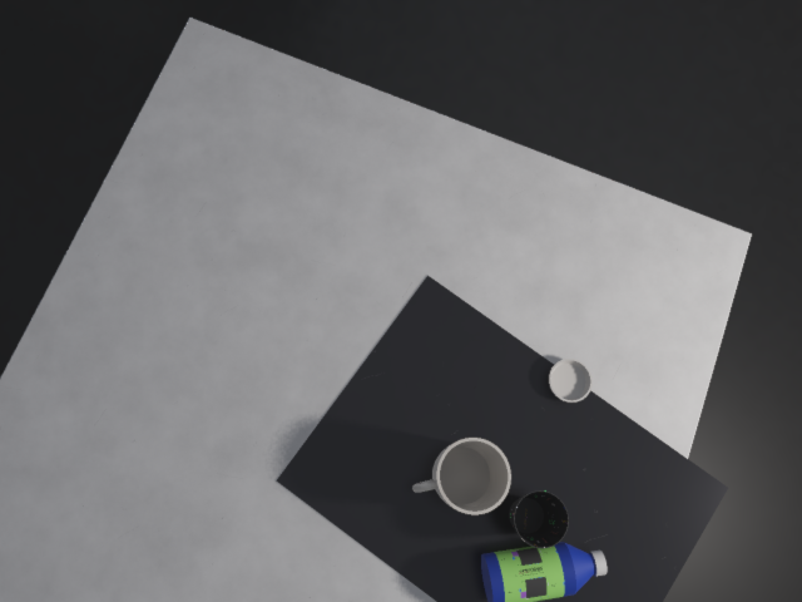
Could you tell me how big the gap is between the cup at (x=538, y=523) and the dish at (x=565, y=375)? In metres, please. 0.134
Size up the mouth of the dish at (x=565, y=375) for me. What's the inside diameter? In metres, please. 0.055
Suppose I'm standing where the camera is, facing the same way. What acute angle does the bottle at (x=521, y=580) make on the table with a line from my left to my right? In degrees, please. 8
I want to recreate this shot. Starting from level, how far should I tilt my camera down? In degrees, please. 76
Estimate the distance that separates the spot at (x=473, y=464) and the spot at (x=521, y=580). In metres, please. 0.157
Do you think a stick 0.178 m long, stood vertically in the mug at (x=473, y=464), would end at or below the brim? no
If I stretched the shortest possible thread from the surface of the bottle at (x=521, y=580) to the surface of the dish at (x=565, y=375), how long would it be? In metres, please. 0.181
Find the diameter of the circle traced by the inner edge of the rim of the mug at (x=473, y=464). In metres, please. 0.083
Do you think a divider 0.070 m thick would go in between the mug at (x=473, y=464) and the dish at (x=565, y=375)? yes
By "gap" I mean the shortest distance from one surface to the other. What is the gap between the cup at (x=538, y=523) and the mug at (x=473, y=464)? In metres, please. 0.020
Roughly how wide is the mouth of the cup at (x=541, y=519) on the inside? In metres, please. 0.065
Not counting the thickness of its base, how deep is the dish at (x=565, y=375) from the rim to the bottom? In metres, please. 0.013
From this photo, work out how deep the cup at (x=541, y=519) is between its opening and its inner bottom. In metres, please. 0.078
